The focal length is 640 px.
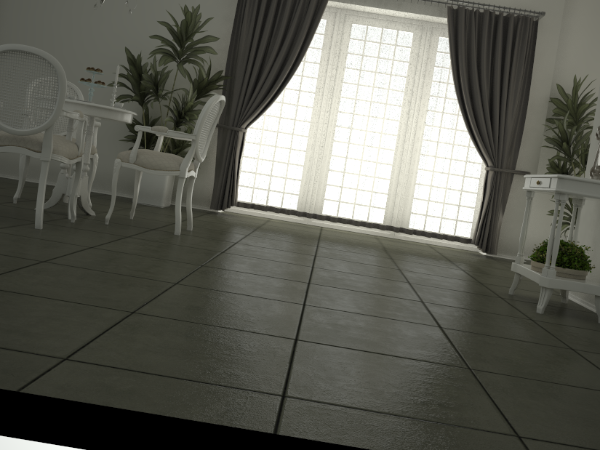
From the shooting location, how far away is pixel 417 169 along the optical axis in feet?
22.7

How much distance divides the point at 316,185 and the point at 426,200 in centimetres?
121

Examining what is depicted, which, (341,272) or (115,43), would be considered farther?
(115,43)

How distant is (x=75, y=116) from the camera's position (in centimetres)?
397

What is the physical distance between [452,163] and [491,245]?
3.19ft

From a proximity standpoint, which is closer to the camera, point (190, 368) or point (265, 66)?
point (190, 368)

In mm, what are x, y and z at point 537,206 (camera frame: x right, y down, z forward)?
(2710, -216, 7279)

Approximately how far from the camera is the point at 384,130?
6923 millimetres

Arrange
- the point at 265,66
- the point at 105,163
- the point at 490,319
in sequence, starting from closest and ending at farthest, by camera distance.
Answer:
the point at 490,319, the point at 265,66, the point at 105,163

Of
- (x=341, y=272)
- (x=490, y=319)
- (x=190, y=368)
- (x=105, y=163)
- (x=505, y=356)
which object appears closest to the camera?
(x=190, y=368)

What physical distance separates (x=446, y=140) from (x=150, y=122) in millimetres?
3171

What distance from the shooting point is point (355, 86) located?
6.91 meters

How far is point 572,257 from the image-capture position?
12.5 feet

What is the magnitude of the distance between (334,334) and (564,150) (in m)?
4.92

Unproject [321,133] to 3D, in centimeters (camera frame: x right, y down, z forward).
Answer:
(23, -101, 701)

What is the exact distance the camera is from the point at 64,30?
711cm

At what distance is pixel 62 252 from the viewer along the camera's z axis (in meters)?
3.25

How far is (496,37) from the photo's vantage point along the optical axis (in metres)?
6.64

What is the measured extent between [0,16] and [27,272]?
561cm

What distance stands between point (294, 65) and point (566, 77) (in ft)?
10.2

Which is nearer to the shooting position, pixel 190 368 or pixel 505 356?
pixel 190 368

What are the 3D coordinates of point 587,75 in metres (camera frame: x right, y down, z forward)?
(3.06, -1.58, 6.69)

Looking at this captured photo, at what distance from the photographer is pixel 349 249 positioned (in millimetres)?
5453
